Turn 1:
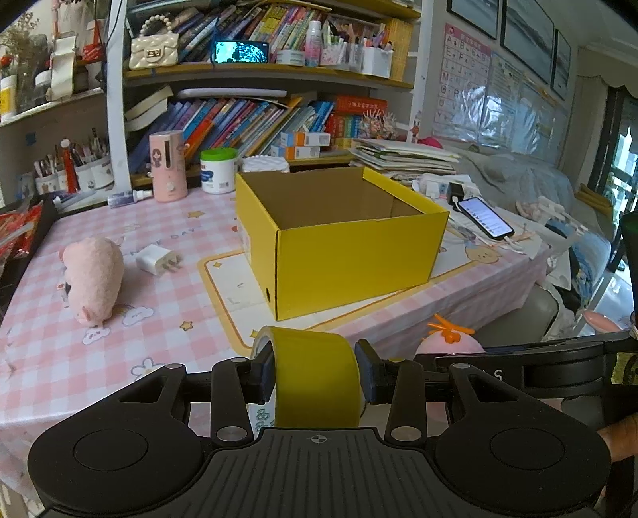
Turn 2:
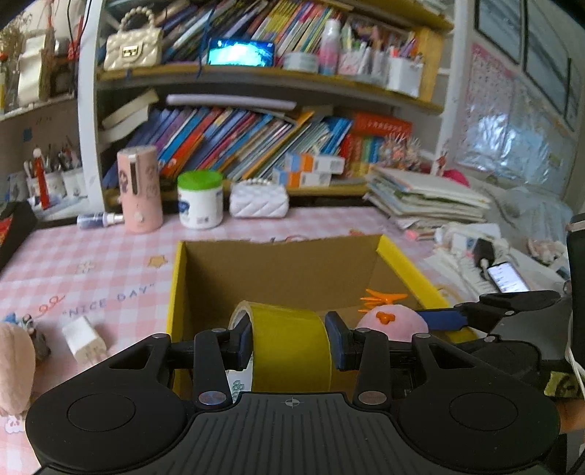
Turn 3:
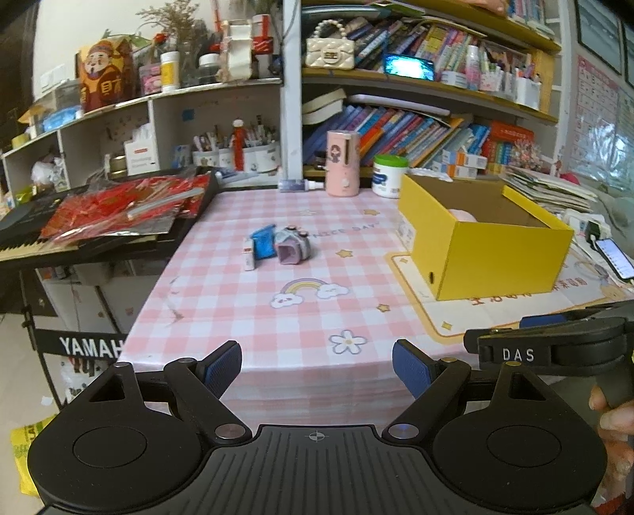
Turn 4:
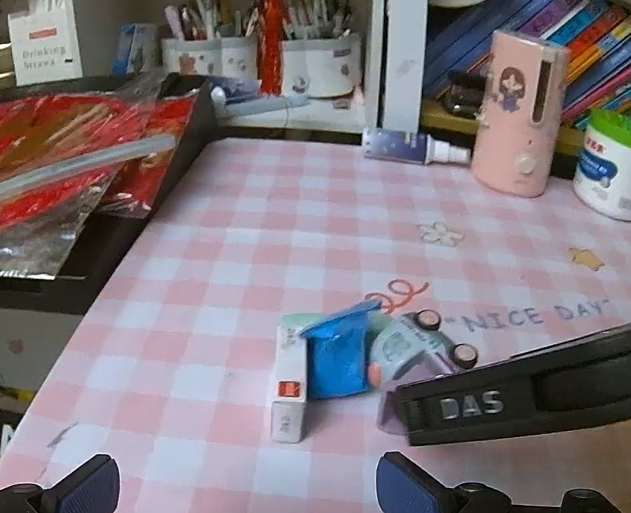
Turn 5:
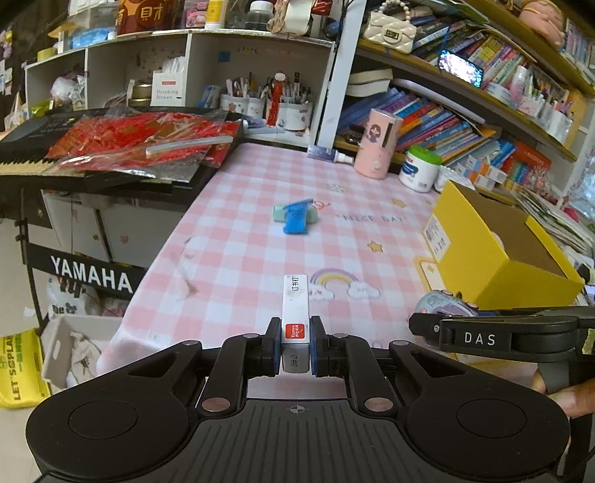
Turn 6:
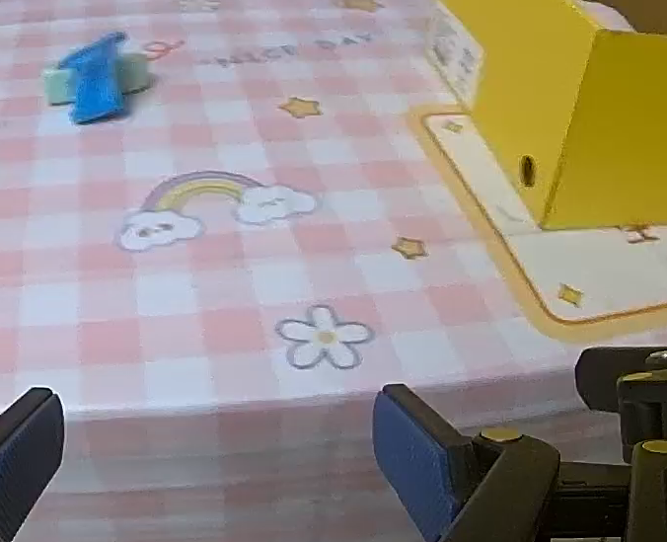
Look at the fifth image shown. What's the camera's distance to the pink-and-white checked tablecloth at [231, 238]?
Maybe 38.3 cm.
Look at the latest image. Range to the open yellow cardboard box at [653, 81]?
Looks like 34.6 cm.
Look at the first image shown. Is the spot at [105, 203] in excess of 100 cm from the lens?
no
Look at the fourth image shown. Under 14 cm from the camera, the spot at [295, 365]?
no
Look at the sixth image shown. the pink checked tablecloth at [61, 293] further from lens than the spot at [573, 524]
yes
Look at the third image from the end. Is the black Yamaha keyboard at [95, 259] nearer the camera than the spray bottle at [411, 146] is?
yes
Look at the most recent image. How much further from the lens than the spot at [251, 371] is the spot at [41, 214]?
Something like 5.8 cm.
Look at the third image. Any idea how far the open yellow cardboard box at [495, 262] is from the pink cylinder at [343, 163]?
46.2 cm or so.
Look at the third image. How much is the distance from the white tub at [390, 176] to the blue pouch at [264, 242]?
It comes to 41.5 cm.
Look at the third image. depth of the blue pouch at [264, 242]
Roughly 47.1 cm.
